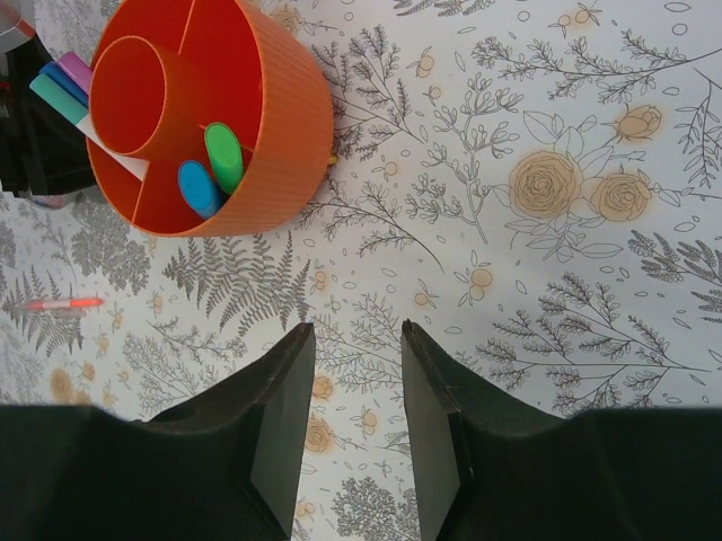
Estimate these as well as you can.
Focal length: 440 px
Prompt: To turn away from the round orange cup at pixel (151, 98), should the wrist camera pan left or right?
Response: Right

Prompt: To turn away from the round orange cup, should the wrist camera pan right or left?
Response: Right

